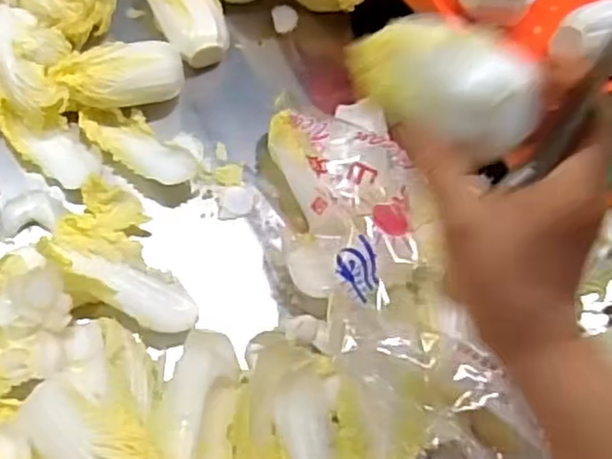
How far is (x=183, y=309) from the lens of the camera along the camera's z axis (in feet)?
1.646

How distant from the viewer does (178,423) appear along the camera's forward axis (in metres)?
0.433

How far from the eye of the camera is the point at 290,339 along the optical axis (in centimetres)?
50.3

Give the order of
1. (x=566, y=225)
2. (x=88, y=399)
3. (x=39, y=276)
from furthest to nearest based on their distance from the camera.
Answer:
1. (x=39, y=276)
2. (x=88, y=399)
3. (x=566, y=225)

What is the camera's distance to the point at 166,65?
1.799 feet

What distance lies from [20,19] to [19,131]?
0.311 feet

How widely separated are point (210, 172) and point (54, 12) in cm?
19.2

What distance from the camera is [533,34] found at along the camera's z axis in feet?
1.765

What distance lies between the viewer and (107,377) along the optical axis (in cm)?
43.7

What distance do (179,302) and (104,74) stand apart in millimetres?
192

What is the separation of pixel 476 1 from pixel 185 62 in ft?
0.762

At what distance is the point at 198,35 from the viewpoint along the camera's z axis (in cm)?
57.2

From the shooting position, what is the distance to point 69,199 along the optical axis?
535 mm

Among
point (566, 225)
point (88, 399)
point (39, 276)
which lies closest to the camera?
point (566, 225)

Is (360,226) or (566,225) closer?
(566,225)

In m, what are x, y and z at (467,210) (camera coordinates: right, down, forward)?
(0.070, -0.009, 0.335)

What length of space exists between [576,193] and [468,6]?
0.776 feet

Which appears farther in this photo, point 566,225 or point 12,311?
point 12,311

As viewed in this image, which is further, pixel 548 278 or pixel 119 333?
pixel 119 333

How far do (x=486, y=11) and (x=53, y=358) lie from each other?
380 mm

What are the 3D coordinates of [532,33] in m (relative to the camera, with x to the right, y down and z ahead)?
(0.160, -0.144, 0.539)

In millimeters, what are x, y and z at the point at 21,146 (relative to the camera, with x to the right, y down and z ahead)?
(-233, -67, 537)

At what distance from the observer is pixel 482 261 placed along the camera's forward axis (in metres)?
0.334
